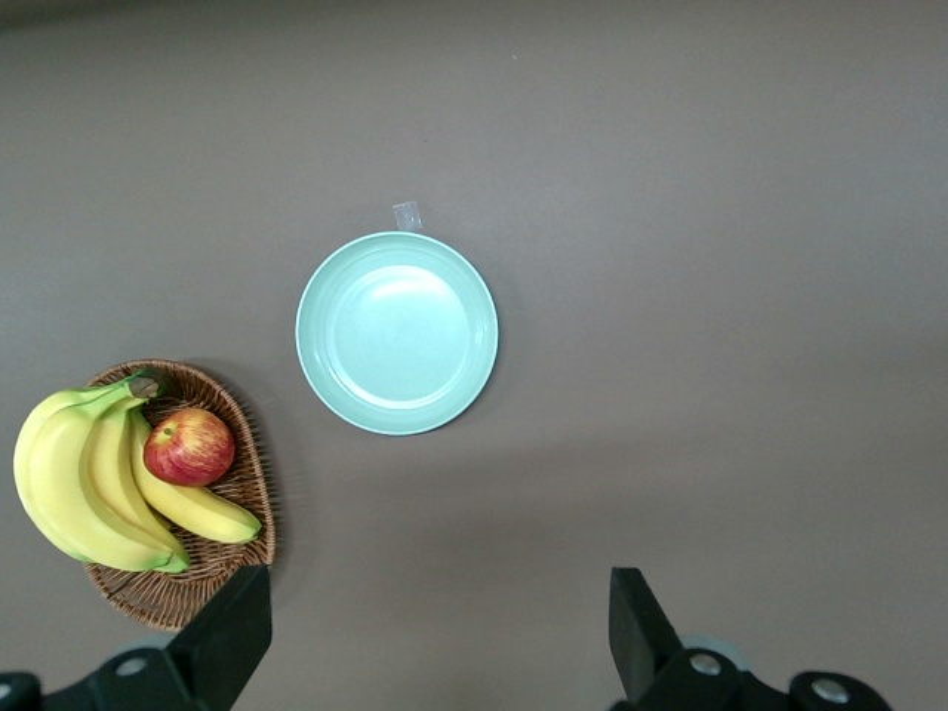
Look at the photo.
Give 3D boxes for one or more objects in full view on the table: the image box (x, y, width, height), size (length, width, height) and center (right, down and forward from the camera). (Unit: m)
turquoise plate: [296, 231, 202, 204]; [0.194, 0.193, 0.021]; [-0.076, -0.021, 0.575] m

